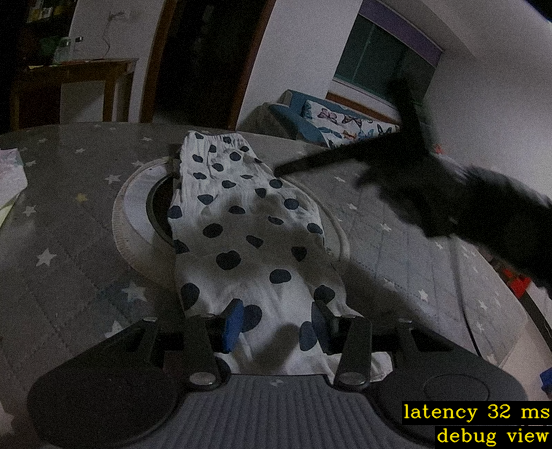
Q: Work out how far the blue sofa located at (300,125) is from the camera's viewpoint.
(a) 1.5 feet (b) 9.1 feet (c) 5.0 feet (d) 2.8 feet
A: c
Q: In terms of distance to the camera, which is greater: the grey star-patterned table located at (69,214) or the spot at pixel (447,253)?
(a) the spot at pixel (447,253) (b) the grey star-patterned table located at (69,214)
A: a
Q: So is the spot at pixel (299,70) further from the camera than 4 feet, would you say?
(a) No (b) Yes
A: b
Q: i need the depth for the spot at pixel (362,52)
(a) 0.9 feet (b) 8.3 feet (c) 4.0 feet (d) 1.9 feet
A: b
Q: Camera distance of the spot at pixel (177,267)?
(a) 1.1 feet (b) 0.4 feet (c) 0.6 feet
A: c
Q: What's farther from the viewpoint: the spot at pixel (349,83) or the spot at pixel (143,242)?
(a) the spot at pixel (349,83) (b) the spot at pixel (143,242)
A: a
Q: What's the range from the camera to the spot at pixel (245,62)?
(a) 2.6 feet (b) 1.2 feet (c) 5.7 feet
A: c
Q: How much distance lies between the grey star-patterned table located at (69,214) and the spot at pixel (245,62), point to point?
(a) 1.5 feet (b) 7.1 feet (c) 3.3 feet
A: b
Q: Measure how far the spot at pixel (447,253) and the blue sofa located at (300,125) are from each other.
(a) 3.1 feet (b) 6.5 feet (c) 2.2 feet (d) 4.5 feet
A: d
